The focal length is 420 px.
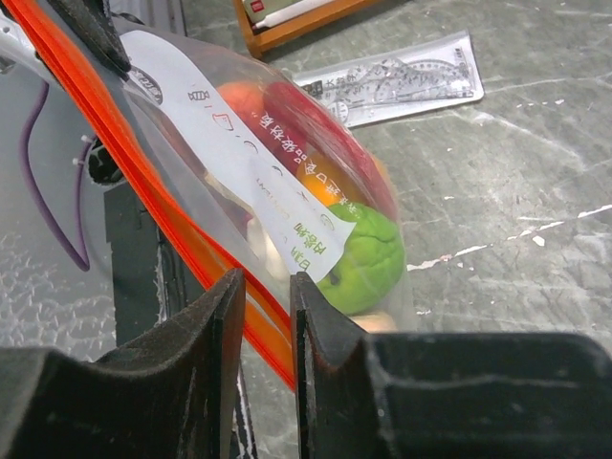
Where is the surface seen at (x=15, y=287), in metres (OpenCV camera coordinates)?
(-0.324, 0.065, 0.442)

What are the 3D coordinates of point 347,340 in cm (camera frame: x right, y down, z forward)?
(0.8, 2.2, 8.3)

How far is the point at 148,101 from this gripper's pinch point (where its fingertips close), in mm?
80

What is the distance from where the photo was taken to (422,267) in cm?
34.1

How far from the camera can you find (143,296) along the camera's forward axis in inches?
15.36

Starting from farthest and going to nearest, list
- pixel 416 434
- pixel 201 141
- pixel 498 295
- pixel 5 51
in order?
1. pixel 5 51
2. pixel 498 295
3. pixel 201 141
4. pixel 416 434

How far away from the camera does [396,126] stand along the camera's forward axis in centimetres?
39.5

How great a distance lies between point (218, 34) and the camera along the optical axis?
51.1 centimetres

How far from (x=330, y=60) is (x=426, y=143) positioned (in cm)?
14.9

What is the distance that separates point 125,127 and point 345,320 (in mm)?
97

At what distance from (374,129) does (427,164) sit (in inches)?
2.50

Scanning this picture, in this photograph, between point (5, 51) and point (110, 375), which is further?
point (5, 51)

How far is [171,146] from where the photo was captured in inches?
5.92

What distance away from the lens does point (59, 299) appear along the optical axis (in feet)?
1.373

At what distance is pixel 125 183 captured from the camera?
45.0 cm

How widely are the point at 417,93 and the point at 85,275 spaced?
38.2 cm

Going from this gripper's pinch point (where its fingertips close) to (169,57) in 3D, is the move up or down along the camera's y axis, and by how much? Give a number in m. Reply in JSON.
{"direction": "up", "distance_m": 0.090}

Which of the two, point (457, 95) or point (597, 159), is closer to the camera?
point (597, 159)

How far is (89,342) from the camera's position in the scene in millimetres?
390

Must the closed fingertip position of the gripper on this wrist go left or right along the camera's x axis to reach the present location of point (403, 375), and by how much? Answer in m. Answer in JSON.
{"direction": "right", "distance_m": 0.022}

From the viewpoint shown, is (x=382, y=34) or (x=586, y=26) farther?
(x=382, y=34)

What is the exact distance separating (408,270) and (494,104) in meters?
0.171

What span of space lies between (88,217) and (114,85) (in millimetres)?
357

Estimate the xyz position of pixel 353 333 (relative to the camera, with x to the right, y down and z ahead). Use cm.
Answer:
(1.0, 2.2, 8.8)

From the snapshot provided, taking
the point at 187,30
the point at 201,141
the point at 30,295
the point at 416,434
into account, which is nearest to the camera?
the point at 416,434

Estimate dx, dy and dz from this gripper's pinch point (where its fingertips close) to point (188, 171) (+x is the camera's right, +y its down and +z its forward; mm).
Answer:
(-29, -39, 3)

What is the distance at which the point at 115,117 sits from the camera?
0.434 feet
